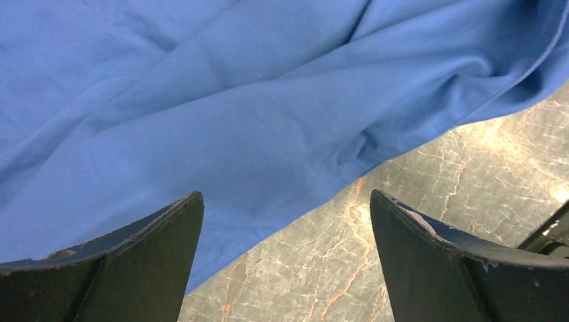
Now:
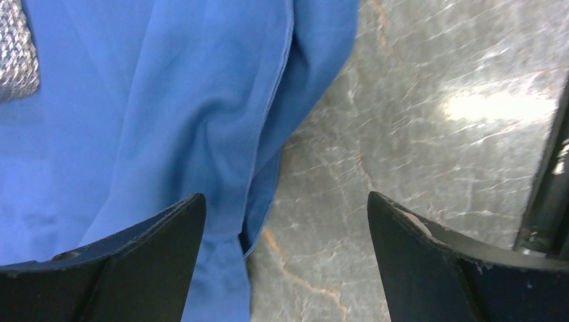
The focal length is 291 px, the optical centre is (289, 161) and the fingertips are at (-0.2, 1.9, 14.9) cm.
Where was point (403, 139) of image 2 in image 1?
[493, 173]
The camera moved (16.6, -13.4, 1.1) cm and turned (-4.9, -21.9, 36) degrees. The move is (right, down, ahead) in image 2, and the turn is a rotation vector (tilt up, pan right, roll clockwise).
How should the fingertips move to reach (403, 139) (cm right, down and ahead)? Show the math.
Match in image 1: (493, 173)
Lens distortion: small
Without the rotation = (493, 173) rotated by (4.9, 21.9, -36) degrees = (669, -80)
Parallax in x = 669 − 403 = 266 px
Pixels from centre = 669 − 289 = 380 px
Depth = (focal length × move right − pixels from centre × move ahead) ÷ parallax = (291 × 16.6 − 380 × 1.1) ÷ 266 = (4830.6 − 418) ÷ 266 = 4412.6 ÷ 266 = 16.6 cm
Right of the camera = (x − centre x) × depth ÷ focal length = (403 − 289) × 16.6 ÷ 291 = 6.5 cm
Down from the camera = (y − centre y) × depth ÷ focal length = (139 − 161) × 16.6 ÷ 291 = -1.3 cm
Offset = (right, down, depth) − fingertips = (6.5, -1.3, 16.6) − (-0.2, 1.9, 14.9) = (6.7, -3.2, 1.7) cm
Between the fingers? no
